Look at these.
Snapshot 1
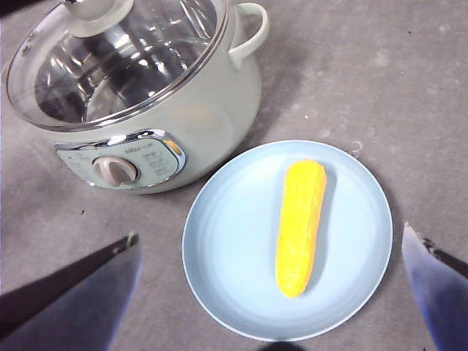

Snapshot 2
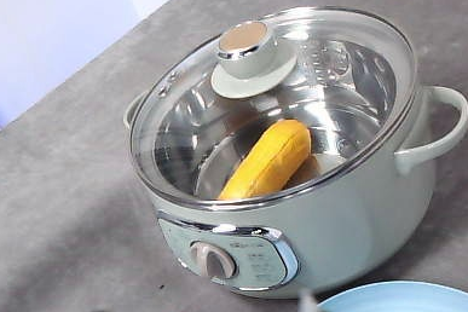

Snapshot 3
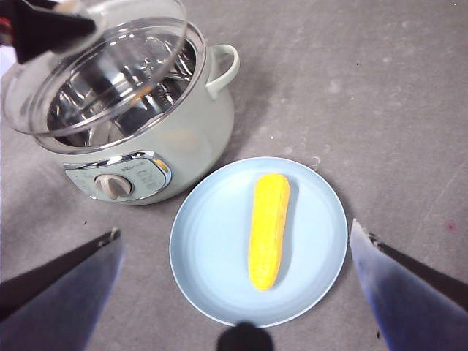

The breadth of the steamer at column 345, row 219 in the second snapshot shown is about 24.5 cm.
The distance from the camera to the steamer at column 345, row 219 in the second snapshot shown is 38.7 cm.
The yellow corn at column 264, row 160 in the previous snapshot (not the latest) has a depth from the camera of 47.5 cm.
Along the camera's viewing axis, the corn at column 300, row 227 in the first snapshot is 34.1 cm out.
